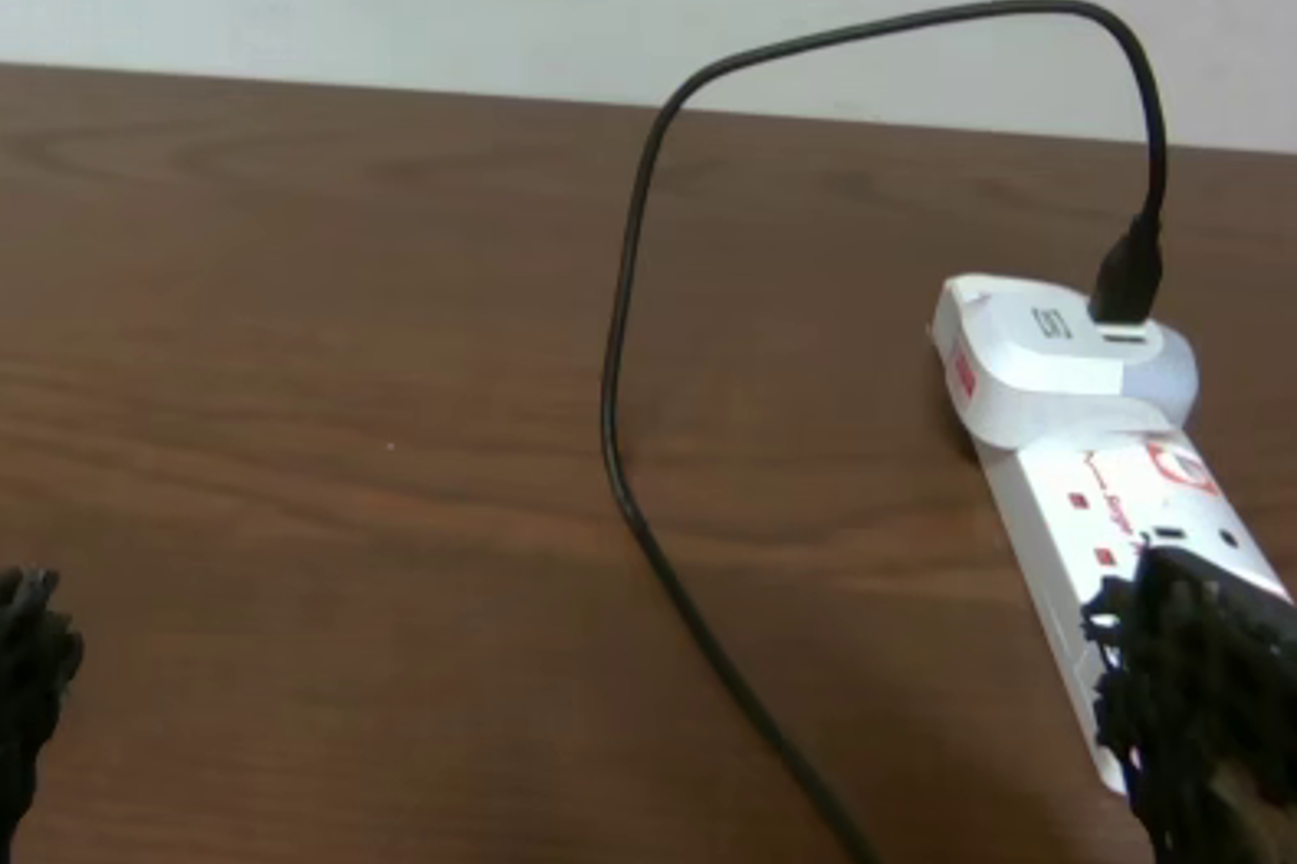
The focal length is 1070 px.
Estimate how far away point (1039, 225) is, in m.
0.497
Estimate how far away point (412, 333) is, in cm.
41.5
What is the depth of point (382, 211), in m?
0.498
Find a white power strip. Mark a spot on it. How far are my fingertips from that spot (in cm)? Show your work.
Where the fingertips would meet: pixel (559, 665), depth ≈ 9.5 cm
White power strip: pixel (1072, 389), depth ≈ 31.9 cm
Ahead = object depth − fingertip depth = 31.9 − 9.5 = 22.4 cm
Right of the fingertips ≈ 15.4 cm
Down from the fingertips ≈ 0.0 cm
Distance = √(ahead² + right² + down²) = √(22.4² + 15.4² + 0.0²) = 27.2 cm
